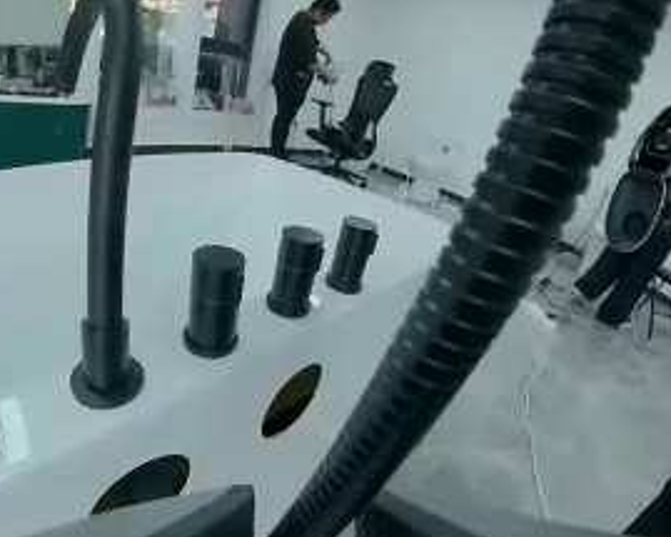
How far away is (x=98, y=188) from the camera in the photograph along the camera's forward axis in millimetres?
189

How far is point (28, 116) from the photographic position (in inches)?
73.84

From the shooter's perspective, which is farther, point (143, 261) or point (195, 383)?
point (143, 261)

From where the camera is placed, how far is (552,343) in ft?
5.66

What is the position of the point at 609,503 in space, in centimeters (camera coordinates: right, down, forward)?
(86.9, 69.5, 90.7)

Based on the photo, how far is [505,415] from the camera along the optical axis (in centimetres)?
117.1

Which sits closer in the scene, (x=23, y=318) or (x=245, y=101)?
(x=23, y=318)

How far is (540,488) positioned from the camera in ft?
3.00

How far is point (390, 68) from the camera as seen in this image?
2.95 m

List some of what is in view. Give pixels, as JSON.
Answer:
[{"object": "black ribbed hose", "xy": [545, 151]}]

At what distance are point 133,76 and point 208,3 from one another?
3.98m

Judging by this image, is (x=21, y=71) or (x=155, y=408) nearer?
(x=155, y=408)

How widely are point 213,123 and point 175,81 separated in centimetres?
56.9

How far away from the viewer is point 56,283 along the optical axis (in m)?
0.69

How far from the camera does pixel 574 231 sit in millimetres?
3284

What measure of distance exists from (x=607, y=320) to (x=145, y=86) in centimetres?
409.0

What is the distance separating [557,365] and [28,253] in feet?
6.30

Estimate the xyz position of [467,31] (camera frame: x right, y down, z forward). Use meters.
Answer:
(1.396, -2.463, 3.555)
